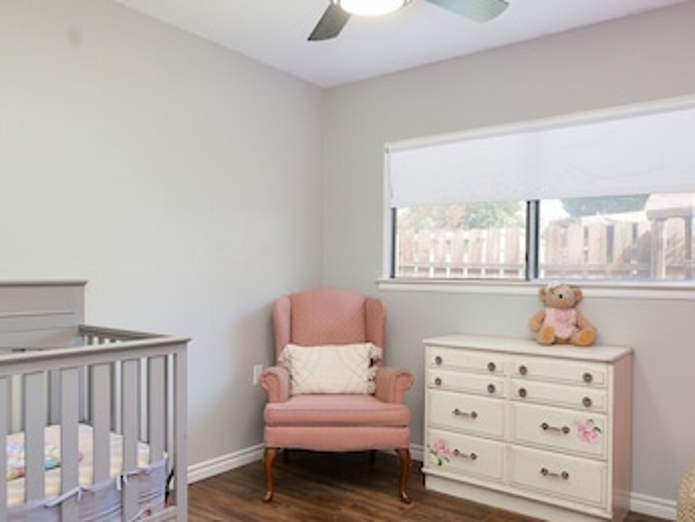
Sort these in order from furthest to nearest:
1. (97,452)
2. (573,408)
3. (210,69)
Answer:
1. (210,69)
2. (573,408)
3. (97,452)

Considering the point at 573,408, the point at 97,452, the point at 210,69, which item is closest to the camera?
the point at 97,452

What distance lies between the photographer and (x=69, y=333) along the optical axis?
2623 mm

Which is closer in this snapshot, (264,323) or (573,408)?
(573,408)

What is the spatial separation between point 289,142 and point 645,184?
2019mm

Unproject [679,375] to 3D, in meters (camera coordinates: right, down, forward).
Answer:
(1.52, 0.54, 2.96)

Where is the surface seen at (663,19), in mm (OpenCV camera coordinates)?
(1458, -1124, 3023)

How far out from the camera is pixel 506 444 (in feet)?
9.76

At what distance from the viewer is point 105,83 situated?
282 cm

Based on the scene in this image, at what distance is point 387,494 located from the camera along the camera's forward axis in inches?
123

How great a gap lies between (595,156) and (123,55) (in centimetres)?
239

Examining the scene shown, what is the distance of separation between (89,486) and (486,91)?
283 centimetres

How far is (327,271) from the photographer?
4151 mm

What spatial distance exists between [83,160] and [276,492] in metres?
1.90

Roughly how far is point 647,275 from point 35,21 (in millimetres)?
3074

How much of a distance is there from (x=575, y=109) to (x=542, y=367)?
1.34m

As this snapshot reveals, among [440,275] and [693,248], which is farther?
[440,275]

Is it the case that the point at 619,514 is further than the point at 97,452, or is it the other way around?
the point at 619,514

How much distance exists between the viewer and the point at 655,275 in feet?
10.3

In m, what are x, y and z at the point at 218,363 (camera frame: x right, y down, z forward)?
(-0.74, 0.58, 3.38)

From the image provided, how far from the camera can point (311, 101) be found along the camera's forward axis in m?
4.11

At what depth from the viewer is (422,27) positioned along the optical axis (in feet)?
10.4

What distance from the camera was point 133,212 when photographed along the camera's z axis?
294 cm
